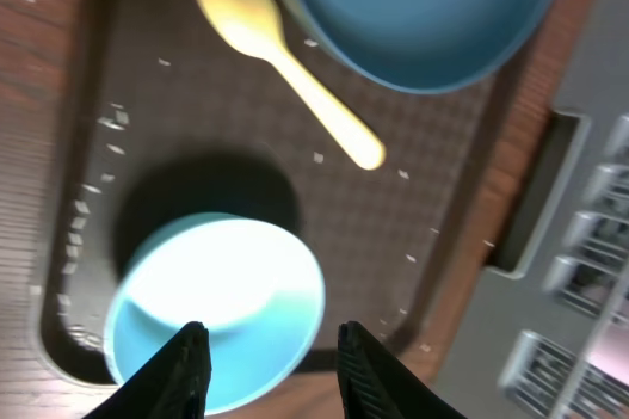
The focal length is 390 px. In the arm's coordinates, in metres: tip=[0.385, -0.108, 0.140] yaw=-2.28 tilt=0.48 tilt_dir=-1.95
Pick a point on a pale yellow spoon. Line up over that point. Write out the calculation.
Pale yellow spoon: pixel (240, 11)
Where the gripper would land: (155, 193)
Offset right in the image ≈ 0.050 m
Offset up in the image ≈ 0.097 m
Image right, in the arm's axes = (cos(yaw), sin(yaw)) = (cos(-2.28), sin(-2.28)) = (-0.651, -0.759)
Image up, in the arm's axes = (-sin(yaw), cos(yaw)) = (0.759, -0.651)
Move = offset right × image right + offset up × image up = 0.050 × (-0.651, -0.759) + 0.097 × (0.759, -0.651) = (0.041, -0.101) m
New position = tip + move = (0.385, -0.108) + (0.041, -0.101) = (0.426, -0.209) m
Length of the move = √(0.041² + (-0.101)²) = 0.109 m
Lined up before the move (within 0.02 m)? 0.109 ≥ 0.02, so no
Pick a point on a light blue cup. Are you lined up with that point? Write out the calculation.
Light blue cup: pixel (261, 318)
Where the gripper would land: (155, 193)
Offset right in the image ≈ 0.061 m
Offset up in the image ≈ -0.091 m
Image right, in the arm's axes = (cos(yaw), sin(yaw)) = (cos(-2.28), sin(-2.28)) = (-0.651, -0.759)
Image up, in the arm's axes = (-sin(yaw), cos(yaw)) = (0.759, -0.651)
Move = offset right × image right + offset up × image up = 0.061 × (-0.651, -0.759) + (-0.091) × (0.759, -0.651) = (-0.109, 0.013) m
New position = tip + move = (0.385, -0.108) + (-0.109, 0.013) = (0.276, -0.095) m
Length of the move = √((-0.109)² + 0.013²) = 0.110 m
Lined up (within 0.02 m)? 0.110 ≥ 0.02, so no
